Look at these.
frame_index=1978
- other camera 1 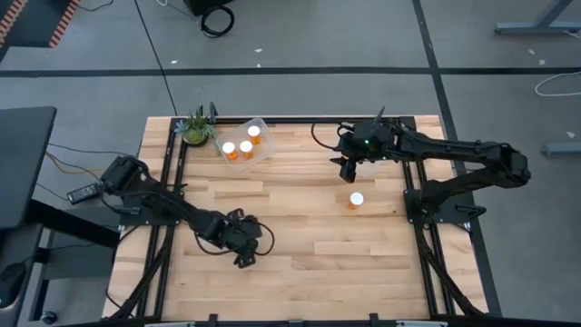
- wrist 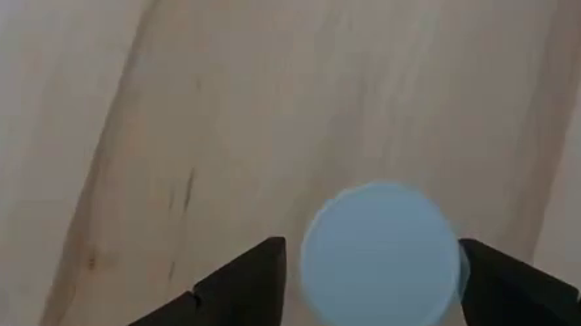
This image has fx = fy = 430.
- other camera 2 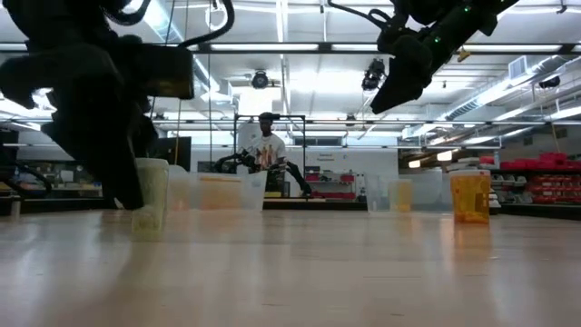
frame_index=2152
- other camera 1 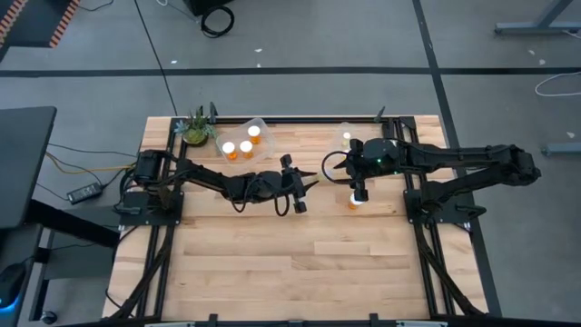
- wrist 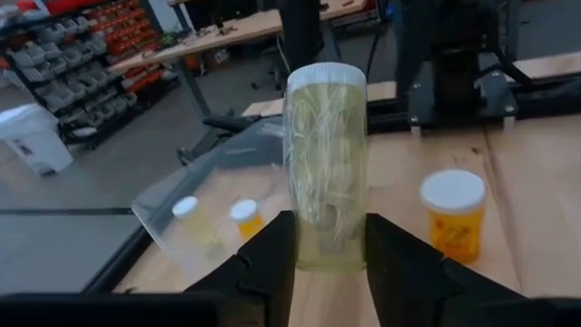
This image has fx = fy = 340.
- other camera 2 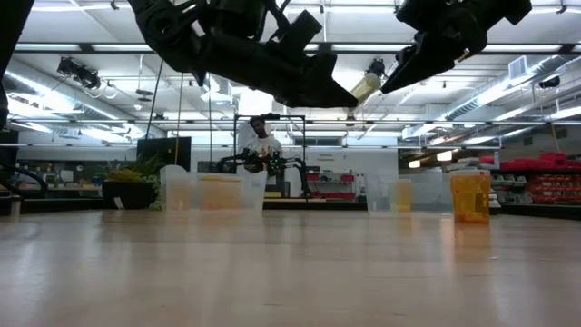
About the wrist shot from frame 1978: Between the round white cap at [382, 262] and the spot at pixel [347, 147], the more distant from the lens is the spot at pixel [347, 147].
